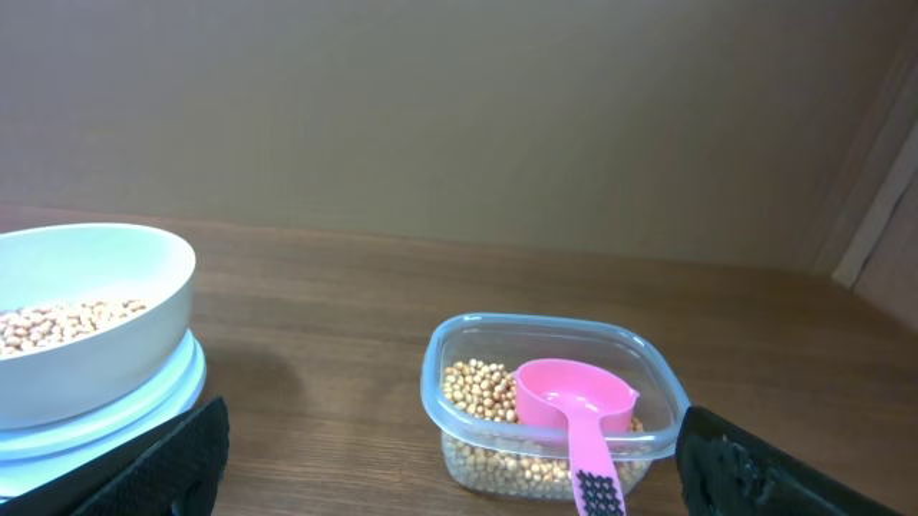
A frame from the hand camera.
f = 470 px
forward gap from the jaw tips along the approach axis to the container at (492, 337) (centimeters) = 21.6
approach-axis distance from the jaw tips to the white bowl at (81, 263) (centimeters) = 24.0
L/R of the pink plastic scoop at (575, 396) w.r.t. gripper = right
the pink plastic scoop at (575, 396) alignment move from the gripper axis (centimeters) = 8.2 right and 14.7 down
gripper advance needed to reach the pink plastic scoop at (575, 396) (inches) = 7.0
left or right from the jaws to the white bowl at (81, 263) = left
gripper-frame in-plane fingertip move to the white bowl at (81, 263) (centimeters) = 28.3 left and 7.7 down
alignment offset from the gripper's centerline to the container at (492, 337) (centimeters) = 2.7 right and 12.5 down
